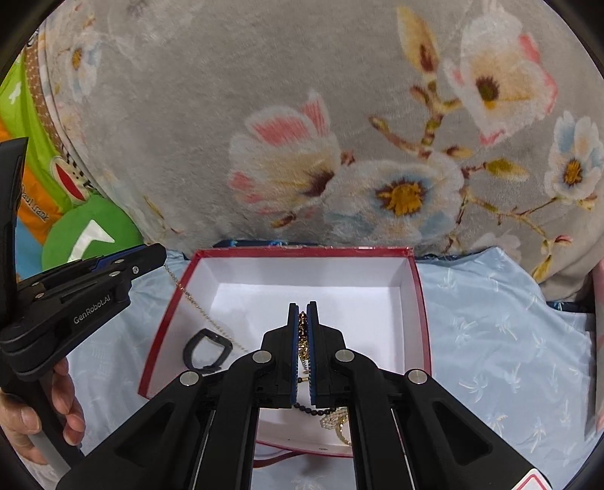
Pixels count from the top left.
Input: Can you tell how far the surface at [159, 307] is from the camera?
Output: about 41.4 centimeters
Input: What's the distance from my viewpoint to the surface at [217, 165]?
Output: about 31.7 centimeters
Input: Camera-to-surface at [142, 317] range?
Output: about 39.8 centimeters
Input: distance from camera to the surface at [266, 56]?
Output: about 18.0 centimeters
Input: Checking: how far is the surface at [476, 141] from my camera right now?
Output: about 20.0 centimeters
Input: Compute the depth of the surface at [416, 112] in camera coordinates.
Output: about 20.2 centimeters
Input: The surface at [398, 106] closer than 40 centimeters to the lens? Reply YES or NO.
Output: YES
